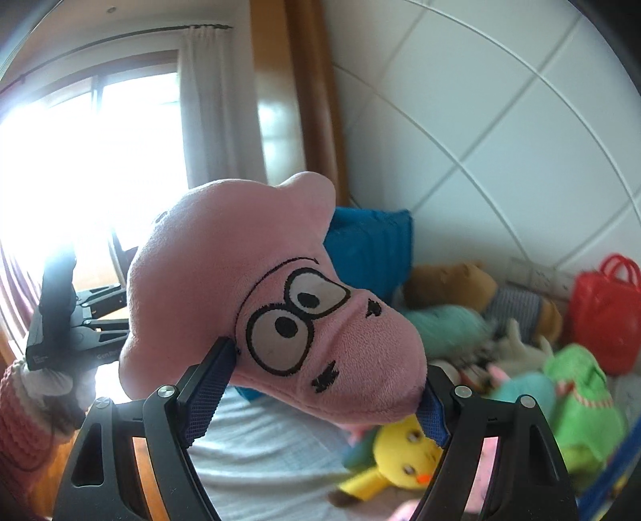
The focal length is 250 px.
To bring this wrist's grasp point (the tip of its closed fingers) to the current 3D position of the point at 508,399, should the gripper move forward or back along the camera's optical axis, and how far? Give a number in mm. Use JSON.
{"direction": "forward", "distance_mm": 67}

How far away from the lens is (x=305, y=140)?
0.877m

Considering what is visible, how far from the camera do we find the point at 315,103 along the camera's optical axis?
0.805 m

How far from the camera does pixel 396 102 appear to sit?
0.673 meters

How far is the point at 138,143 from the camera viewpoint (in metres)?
1.182

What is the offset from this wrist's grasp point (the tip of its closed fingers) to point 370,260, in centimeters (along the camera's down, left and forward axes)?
(-6.5, -11.9, 39.9)

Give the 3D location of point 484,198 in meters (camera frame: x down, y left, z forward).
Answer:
(-0.226, -0.508, 0.590)

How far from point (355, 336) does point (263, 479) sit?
403mm

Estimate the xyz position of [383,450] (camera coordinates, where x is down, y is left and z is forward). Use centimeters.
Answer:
(25.3, -9.8, 27.9)

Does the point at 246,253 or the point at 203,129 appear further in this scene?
the point at 203,129

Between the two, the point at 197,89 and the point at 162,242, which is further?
the point at 197,89

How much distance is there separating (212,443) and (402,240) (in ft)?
2.084

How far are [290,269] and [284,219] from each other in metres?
0.034

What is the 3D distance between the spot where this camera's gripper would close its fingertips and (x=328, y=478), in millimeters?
346

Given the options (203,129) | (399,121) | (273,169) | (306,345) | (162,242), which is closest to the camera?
(306,345)

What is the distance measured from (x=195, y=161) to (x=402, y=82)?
1274mm

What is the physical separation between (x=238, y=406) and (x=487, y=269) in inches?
31.47

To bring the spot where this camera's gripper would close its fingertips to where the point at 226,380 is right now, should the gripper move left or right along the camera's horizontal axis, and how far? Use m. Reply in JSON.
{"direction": "left", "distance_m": 0.041}

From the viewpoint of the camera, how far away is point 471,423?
54 millimetres

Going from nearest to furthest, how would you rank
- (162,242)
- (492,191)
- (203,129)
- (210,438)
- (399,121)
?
(162,242), (210,438), (492,191), (399,121), (203,129)

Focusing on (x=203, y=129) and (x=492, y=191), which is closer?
(x=492, y=191)

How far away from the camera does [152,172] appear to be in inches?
52.36

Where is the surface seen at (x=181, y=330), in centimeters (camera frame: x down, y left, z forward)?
(3.0, 7.2, 11.7)

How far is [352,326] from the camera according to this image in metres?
0.096

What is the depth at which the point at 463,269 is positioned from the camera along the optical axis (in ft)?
1.877

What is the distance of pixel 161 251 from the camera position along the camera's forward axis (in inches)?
4.59

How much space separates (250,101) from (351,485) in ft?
6.016
